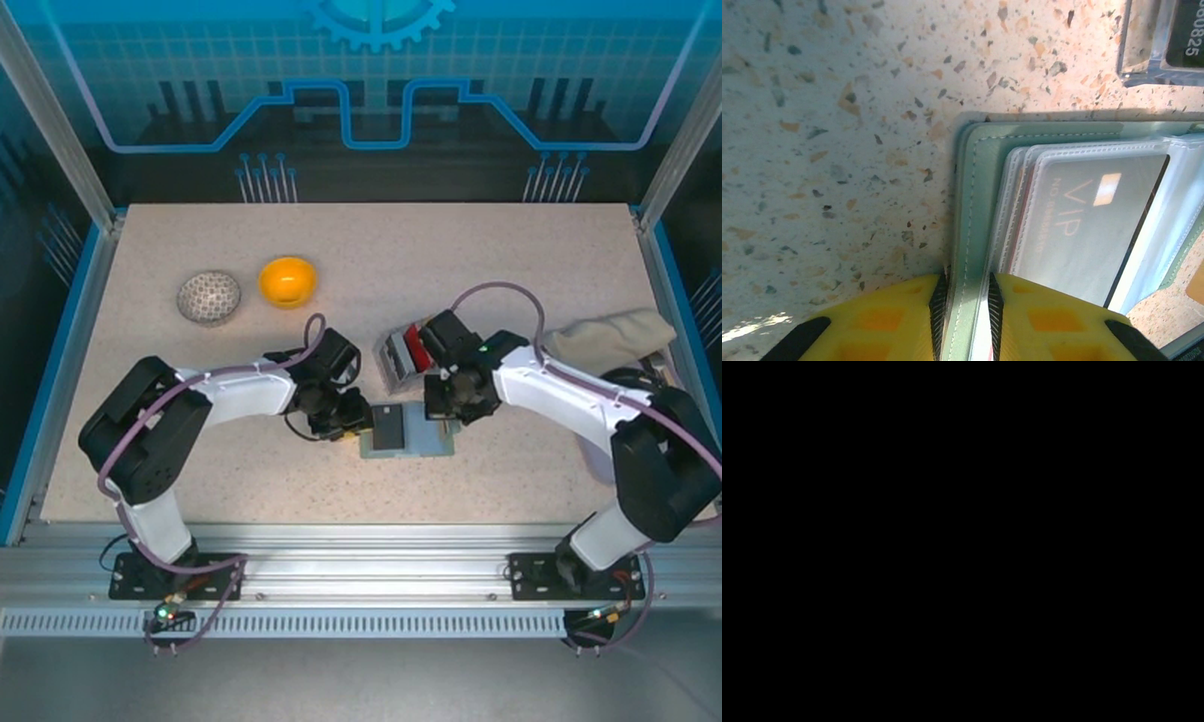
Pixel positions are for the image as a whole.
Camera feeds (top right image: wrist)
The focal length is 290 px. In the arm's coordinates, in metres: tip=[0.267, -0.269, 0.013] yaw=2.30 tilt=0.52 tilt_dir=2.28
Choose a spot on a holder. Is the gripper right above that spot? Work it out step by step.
Holder: at (977, 188)
Spot straight below the gripper: (966, 287)
Error right in the image ~ 0.004 m
Error up in the image ~ 0.035 m
Image right, in the arm's axes = (cos(yaw), sin(yaw)) = (cos(2.30), sin(2.30)) = (-0.666, 0.746)
Image up, in the arm's axes = (-sin(yaw), cos(yaw)) = (-0.746, -0.666)
Move = error right * image right + error up * image up = 0.004 * (-0.666, 0.746) + 0.035 * (-0.746, -0.666) = (-0.029, -0.020) m
New position = tip + move = (0.267, -0.269) + (-0.029, -0.020) = (0.238, -0.289) m
Distance to move = sqrt((-0.029)**2 + (-0.020)**2) = 0.035 m
Lined up (within 0.02 m)? 0.035 >= 0.02, so no
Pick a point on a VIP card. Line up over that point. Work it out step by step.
VIP card: at (1091, 226)
Spot straight below the gripper: (966, 287)
Error right in the image ~ 0.051 m
Error up in the image ~ 0.009 m
Image right, in the arm's axes = (cos(yaw), sin(yaw)) = (cos(2.30), sin(2.30)) = (-0.666, 0.746)
Image up, in the arm's axes = (-sin(yaw), cos(yaw)) = (-0.746, -0.666)
Move = error right * image right + error up * image up = 0.051 * (-0.666, 0.746) + 0.009 * (-0.746, -0.666) = (-0.041, 0.032) m
New position = tip + move = (0.267, -0.269) + (-0.041, 0.032) = (0.226, -0.237) m
Distance to move = sqrt((-0.041)**2 + 0.032**2) = 0.052 m
Lined up already (within 0.02 m)? 0.052 >= 0.02, so no
